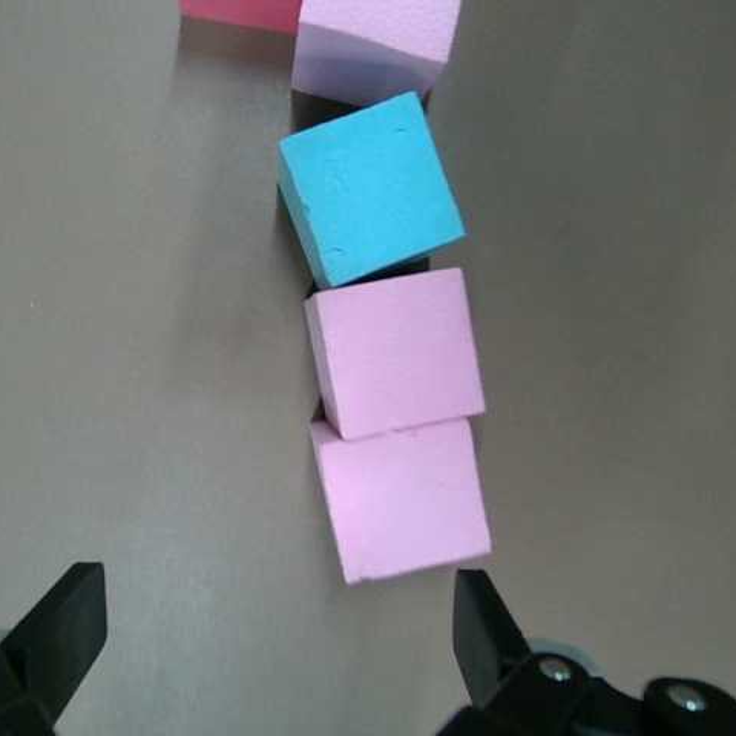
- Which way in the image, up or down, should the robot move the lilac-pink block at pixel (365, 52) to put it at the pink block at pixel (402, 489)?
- down
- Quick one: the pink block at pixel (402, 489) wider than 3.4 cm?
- yep
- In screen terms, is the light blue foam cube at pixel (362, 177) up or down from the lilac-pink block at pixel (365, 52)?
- down
